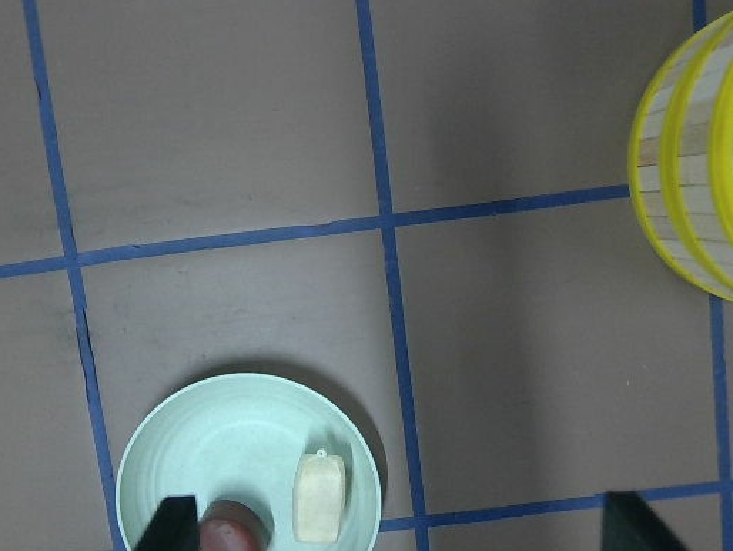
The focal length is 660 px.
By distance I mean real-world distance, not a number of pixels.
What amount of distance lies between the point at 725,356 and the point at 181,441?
424 mm

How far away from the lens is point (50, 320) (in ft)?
1.65

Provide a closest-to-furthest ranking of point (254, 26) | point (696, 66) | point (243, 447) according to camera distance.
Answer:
point (696, 66) < point (254, 26) < point (243, 447)

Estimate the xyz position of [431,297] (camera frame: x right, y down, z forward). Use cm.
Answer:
(4.9, 1.7, 50.4)

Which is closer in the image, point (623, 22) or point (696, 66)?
point (696, 66)

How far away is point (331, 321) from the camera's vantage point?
0.51 meters

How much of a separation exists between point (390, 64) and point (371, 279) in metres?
0.16

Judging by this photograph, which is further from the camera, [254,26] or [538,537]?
[538,537]

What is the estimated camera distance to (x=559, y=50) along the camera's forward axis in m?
0.48

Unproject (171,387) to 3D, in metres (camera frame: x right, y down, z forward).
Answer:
(-0.151, 0.087, 0.509)

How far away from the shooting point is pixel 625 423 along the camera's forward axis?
0.52 meters

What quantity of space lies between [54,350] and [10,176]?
13.6 centimetres

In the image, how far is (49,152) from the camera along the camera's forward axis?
487 mm

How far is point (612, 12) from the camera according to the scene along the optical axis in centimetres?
48.2

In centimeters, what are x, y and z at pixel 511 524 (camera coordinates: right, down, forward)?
(11.4, 19.7, 52.6)

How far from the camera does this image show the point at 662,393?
20.32 inches

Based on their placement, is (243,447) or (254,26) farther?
(243,447)

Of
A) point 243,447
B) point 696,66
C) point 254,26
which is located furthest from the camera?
point 243,447

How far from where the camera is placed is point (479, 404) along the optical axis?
515 millimetres

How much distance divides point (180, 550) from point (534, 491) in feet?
1.45

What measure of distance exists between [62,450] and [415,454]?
27.8cm

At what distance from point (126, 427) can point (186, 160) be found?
0.21m

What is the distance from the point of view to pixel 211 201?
49.3 cm
